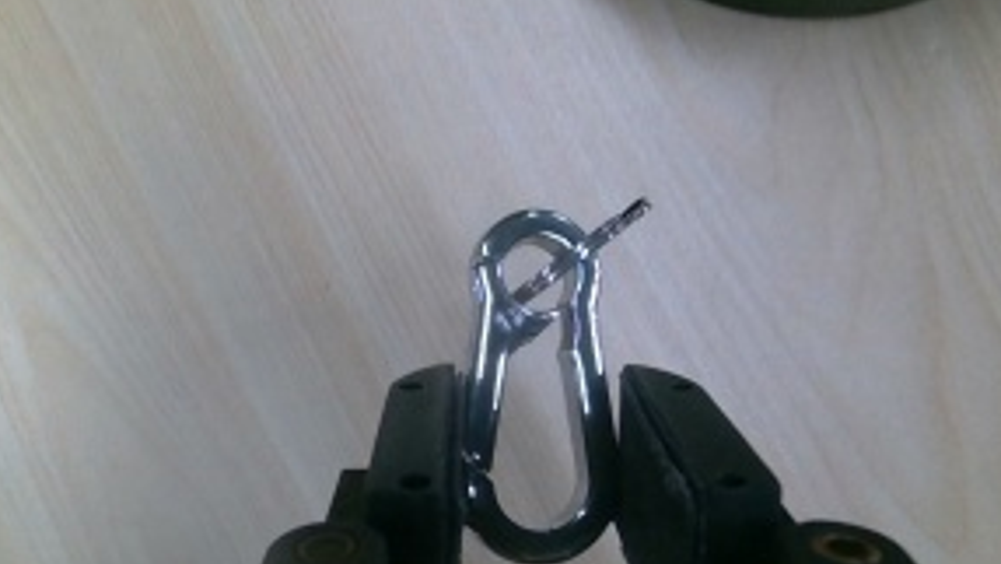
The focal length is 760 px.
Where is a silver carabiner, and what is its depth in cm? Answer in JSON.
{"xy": [530, 544], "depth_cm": 9.7}
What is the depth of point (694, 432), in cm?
8.3
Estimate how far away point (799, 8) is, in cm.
16.1
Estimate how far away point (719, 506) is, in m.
0.072
